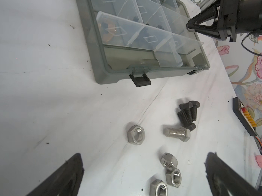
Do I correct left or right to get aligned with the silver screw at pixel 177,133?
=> Right
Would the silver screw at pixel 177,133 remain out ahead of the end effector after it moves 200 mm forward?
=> No
